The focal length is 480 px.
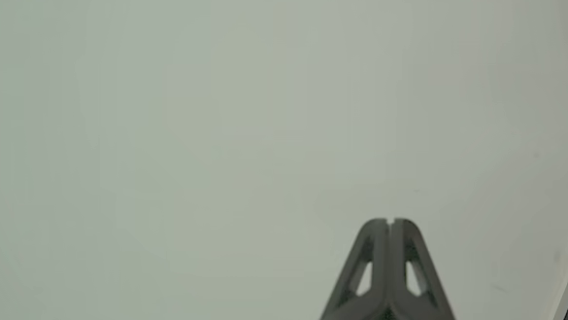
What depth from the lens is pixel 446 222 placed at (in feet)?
2.494

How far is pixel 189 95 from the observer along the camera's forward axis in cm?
72.0

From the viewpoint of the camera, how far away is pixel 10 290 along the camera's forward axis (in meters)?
0.941

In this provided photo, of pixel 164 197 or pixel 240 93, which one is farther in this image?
pixel 164 197

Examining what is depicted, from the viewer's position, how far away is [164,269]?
883 mm

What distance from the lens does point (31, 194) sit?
83.2cm

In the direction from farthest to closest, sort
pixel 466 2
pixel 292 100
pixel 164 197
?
pixel 164 197 > pixel 292 100 > pixel 466 2

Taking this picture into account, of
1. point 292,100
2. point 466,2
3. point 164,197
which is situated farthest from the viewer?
point 164,197

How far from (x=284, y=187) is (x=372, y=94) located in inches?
8.16

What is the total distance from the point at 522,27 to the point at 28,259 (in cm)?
87.3

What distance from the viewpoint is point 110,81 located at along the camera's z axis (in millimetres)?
727

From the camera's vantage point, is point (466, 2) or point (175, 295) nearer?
point (466, 2)

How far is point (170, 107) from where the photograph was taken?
28.88 inches

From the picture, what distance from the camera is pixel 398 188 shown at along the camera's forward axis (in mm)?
743

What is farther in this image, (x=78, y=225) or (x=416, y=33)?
(x=78, y=225)

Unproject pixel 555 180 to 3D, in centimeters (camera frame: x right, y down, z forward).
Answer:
(43.2, 2.9, 69.4)

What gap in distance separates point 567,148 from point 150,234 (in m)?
0.690

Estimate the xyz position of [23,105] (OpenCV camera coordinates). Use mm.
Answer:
(-355, -73, 759)

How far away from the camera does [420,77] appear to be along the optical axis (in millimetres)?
654

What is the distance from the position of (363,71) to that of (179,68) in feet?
0.819

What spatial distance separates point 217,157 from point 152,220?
167mm

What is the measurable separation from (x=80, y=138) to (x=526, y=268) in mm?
758

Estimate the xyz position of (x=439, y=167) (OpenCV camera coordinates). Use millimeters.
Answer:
(239, 10, 715)
